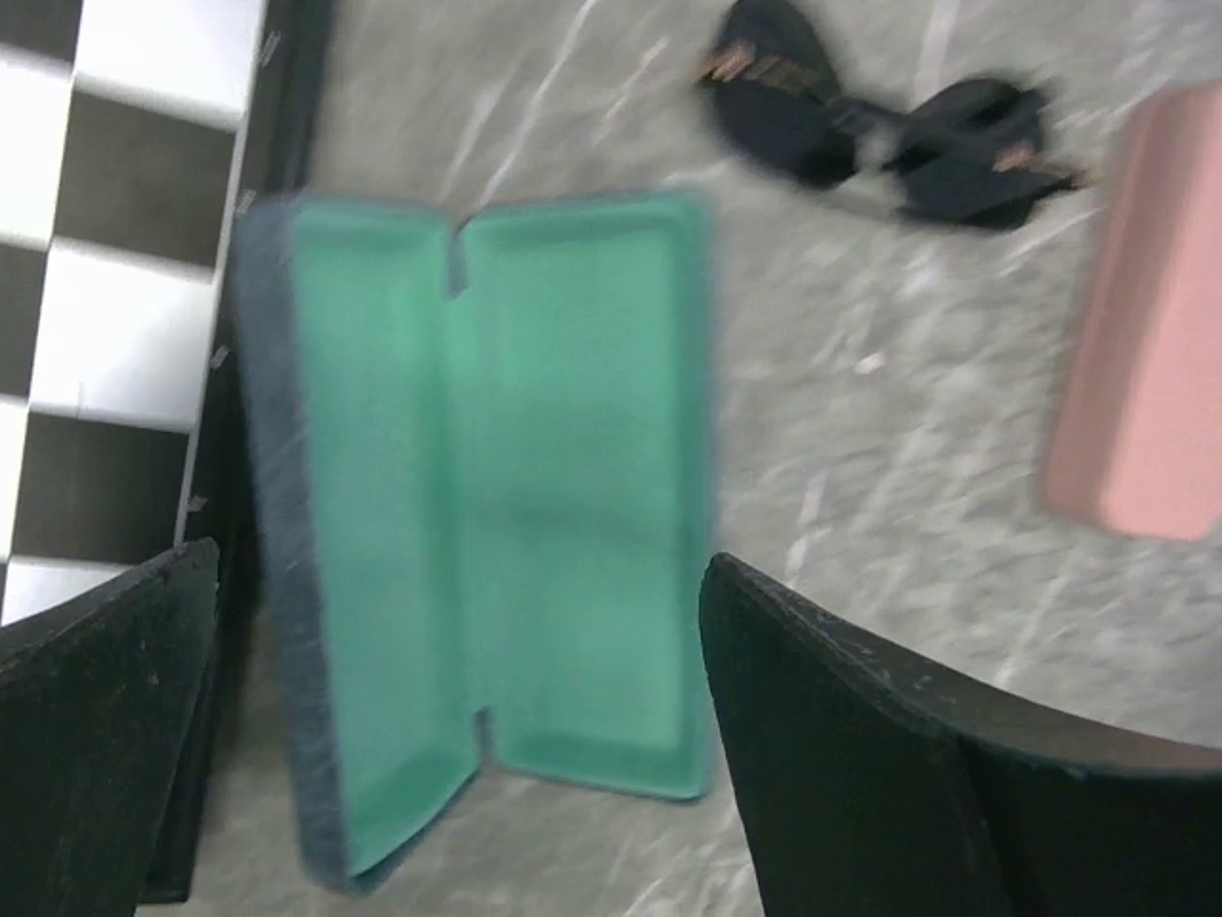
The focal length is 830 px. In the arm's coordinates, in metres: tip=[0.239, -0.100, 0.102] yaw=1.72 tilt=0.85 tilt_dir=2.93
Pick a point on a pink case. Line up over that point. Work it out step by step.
Pink case: pixel (1192, 268)
Spot straight below the gripper: (381, 510)
Offset right in the picture ≈ 0.290 m
Offset up in the picture ≈ 0.074 m
Picture right, in the arm's axes = (cos(yaw), sin(yaw)) = (cos(1.72), sin(1.72)) = (-0.149, 0.989)
Picture up, in the arm's axes = (-sin(yaw), cos(yaw)) = (-0.989, -0.149)
Move = offset right × picture right + offset up × picture up = 0.290 × (-0.149, 0.989) + 0.074 × (-0.989, -0.149) = (-0.116, 0.276) m
New position = tip + move = (0.239, -0.100) + (-0.116, 0.276) = (0.123, 0.176) m
Length of the move = √((-0.116)² + 0.276²) = 0.299 m
Lined up to begin with (within 0.02 m)? 0.299 ≥ 0.02, so no
